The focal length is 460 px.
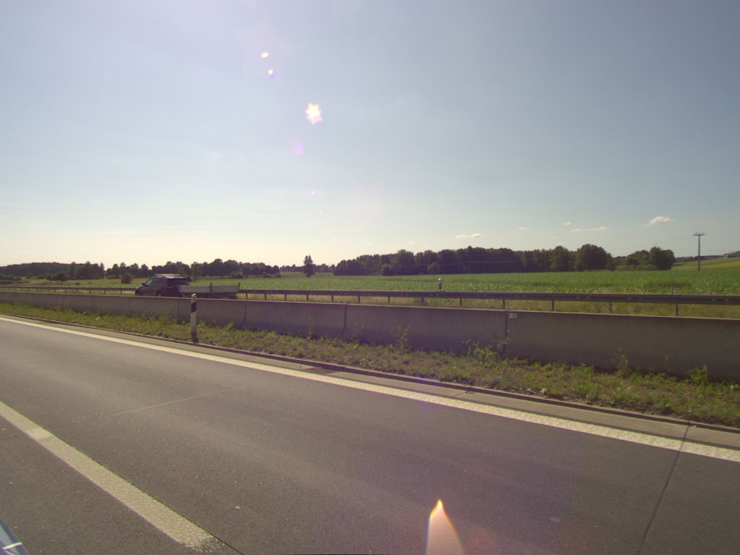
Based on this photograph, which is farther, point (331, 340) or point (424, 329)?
point (331, 340)

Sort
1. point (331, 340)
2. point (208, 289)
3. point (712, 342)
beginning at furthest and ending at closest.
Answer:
1. point (208, 289)
2. point (331, 340)
3. point (712, 342)

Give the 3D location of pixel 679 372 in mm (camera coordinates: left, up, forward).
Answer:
(-3929, -1169, 6151)

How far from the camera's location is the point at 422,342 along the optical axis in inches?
335

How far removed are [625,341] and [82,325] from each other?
16.3 m

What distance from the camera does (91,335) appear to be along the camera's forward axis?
12745 millimetres

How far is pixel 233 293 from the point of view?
22.0 meters

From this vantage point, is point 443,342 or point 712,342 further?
point 443,342

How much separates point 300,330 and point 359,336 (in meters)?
1.76

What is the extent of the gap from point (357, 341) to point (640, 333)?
4.79 metres

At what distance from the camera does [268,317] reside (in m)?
11.4

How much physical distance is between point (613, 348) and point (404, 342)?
133 inches

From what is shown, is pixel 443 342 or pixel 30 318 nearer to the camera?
pixel 443 342

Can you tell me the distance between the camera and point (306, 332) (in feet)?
33.9

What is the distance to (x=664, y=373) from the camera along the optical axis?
20.2 ft

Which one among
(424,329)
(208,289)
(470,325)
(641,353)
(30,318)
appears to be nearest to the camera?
(641,353)

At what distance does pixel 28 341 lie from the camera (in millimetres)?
11442

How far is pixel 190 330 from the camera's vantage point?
12.4 m

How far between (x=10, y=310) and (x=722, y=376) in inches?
1162

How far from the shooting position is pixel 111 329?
14.0 meters

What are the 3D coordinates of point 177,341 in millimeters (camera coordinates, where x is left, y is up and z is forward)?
(4841, -1560, 11294)

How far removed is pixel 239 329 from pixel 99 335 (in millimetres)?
4849

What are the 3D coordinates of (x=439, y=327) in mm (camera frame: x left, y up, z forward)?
(-1229, -878, 8409)
